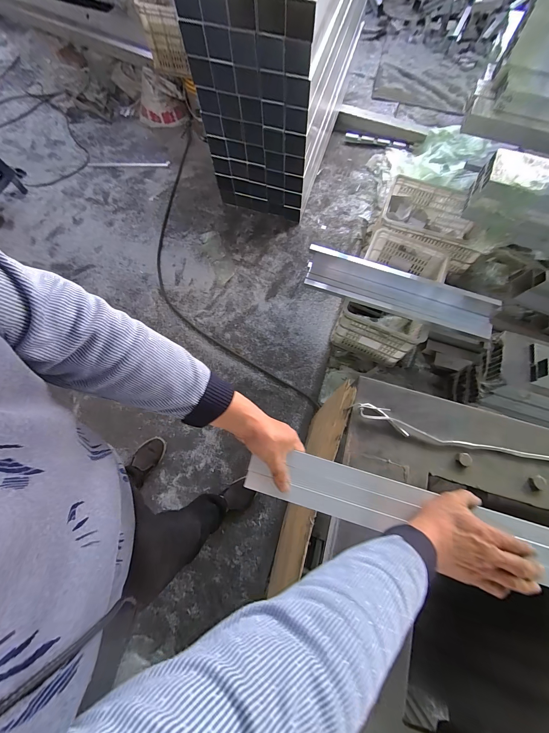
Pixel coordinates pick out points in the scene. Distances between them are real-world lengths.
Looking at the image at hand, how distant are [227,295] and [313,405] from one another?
780 mm

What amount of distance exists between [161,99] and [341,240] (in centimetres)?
153.5

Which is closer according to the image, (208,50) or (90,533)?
(90,533)

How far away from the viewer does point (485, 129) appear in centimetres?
140.6

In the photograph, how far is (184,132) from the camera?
2.024 metres

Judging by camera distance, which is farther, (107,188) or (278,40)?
(107,188)

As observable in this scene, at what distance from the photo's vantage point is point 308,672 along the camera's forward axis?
208 mm

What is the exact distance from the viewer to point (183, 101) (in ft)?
6.217

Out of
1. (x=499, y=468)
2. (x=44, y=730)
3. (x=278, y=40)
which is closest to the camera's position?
(x=44, y=730)

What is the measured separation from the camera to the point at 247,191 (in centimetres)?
172.3

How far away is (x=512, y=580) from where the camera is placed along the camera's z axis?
0.396 m

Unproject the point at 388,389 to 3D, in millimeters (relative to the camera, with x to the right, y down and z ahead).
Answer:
(239, 49, 606)

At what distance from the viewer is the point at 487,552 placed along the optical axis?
393 mm

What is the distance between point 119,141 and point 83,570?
262.7cm

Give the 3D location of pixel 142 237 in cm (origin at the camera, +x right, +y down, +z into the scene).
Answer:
(-79.6, -78.0, 174.4)

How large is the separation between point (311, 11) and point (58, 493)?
1611 millimetres

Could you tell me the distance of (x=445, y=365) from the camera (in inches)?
54.34

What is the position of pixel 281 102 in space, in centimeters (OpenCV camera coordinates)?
(3.2, -114.8, 125.6)

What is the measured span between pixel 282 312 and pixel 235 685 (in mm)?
1500

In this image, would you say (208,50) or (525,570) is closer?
(525,570)

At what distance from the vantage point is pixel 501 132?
1.400m

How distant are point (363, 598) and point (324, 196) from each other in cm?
215.5

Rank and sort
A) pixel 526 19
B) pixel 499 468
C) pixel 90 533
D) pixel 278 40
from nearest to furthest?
pixel 90 533
pixel 499 468
pixel 278 40
pixel 526 19
